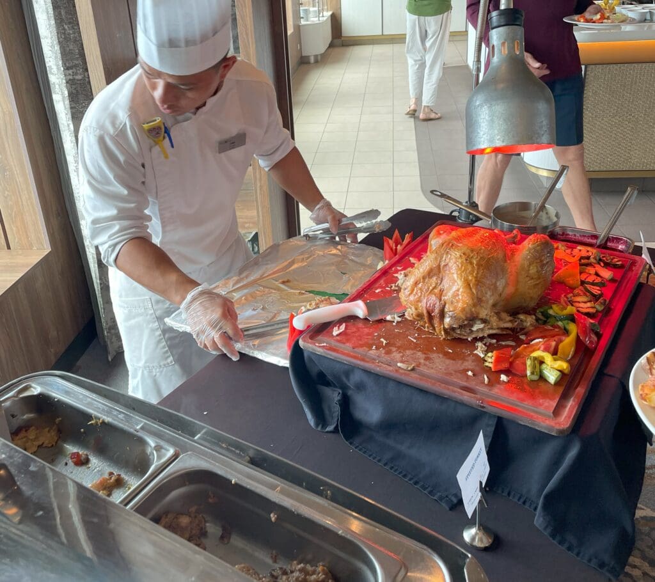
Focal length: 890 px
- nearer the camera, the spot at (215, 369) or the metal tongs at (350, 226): The spot at (215, 369)
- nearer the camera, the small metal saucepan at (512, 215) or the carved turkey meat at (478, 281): The carved turkey meat
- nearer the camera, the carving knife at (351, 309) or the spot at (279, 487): The spot at (279, 487)
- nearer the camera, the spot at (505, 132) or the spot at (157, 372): The spot at (505, 132)
